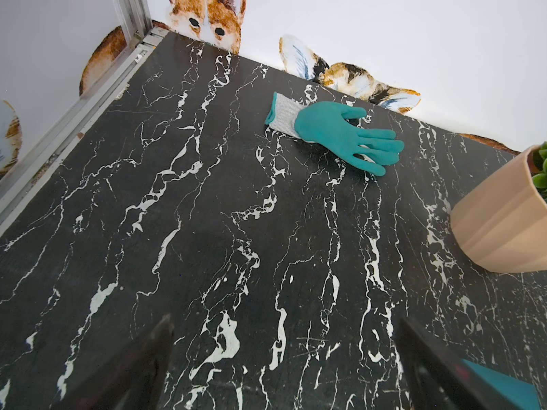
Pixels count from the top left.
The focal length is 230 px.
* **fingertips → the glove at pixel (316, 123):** 30.9 cm.
